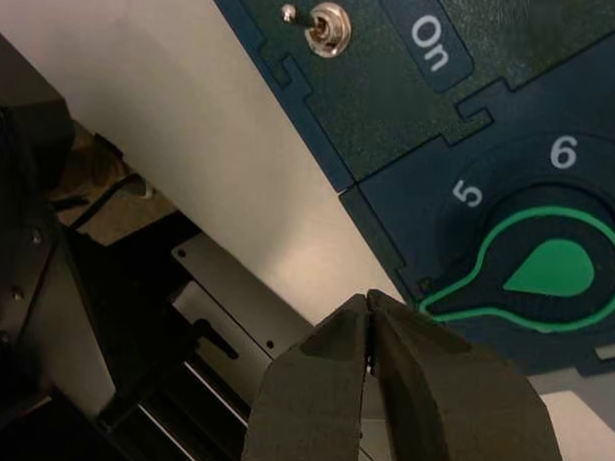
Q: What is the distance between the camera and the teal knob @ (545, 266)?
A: around 0.120 m
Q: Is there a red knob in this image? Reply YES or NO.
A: NO
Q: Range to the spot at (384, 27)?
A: around 0.134 m
